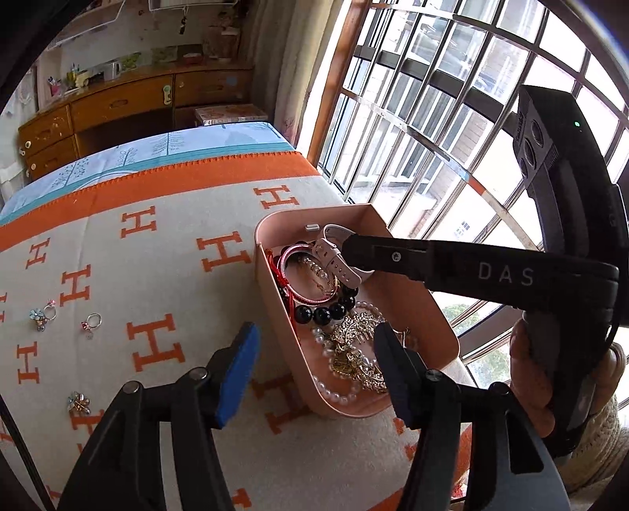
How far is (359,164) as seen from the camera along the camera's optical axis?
0.775m

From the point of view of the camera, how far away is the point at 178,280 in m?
0.197

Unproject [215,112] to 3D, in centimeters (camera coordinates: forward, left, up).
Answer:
(69.2, 35.3, 55.8)

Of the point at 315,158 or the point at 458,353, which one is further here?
the point at 315,158

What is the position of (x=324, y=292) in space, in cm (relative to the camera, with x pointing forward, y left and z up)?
(21.4, -1.0, -2.3)

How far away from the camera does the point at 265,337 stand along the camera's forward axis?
0.615 ft

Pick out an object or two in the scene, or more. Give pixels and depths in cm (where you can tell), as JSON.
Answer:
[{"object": "red bangle", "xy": [307, 275]}, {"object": "blanket", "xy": [157, 275], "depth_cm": 19.3}, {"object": "white watch", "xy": [334, 261], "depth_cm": 21.2}, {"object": "pink tray", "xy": [288, 335], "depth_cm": 15.7}]

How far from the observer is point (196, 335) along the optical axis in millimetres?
173

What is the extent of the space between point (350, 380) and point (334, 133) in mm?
931

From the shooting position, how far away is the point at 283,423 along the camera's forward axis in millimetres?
149

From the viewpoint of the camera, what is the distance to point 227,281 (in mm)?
210

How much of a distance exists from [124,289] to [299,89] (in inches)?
25.85

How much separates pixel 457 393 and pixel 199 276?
212 millimetres

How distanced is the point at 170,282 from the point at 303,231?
13.7 cm

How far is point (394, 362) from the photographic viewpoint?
83mm

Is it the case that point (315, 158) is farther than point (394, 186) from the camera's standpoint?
Yes

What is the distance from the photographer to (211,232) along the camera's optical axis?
0.782ft

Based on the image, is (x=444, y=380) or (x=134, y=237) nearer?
(x=444, y=380)
